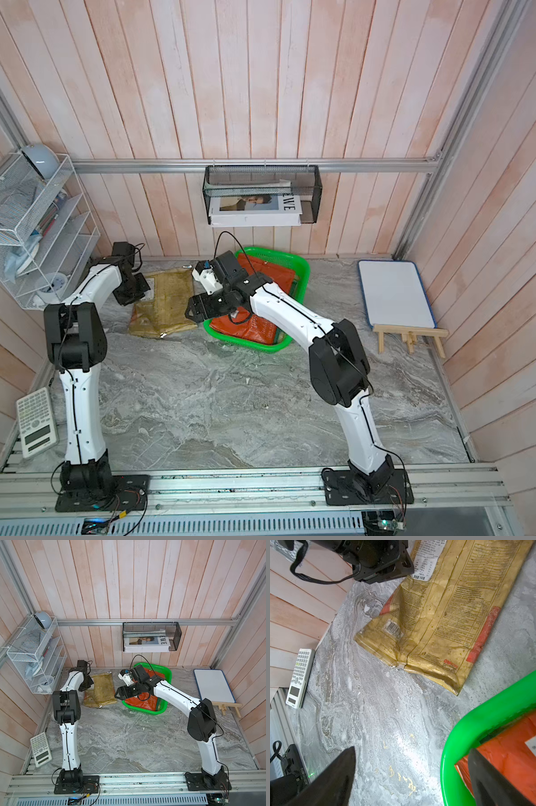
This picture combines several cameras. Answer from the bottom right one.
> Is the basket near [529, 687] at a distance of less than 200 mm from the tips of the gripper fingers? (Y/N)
Y.
